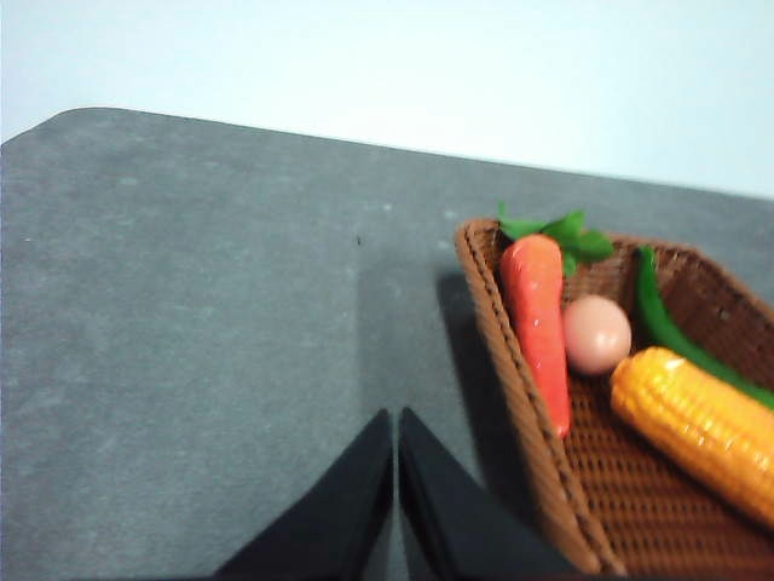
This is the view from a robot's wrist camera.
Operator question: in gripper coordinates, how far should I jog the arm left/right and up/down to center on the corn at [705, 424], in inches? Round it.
You'd move 6 inches right and 3 inches down.
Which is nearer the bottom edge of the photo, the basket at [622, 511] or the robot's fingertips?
The basket at [622, 511] is closer to the bottom edge than the robot's fingertips.
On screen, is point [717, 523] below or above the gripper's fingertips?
In the photo, point [717, 523] is below the gripper's fingertips.
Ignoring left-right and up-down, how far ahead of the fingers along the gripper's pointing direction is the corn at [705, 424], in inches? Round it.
5 inches more.
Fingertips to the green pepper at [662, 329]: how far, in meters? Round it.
Estimated at 0.29 meters.
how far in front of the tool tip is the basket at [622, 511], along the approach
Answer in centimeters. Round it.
Around 10 centimeters to go.
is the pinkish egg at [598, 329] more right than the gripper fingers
Yes.
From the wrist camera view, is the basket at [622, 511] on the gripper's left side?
No.
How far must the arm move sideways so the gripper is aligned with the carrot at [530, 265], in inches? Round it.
About 3 inches right.
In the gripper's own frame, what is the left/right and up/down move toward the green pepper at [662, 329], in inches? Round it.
Go 7 inches right and 3 inches down.
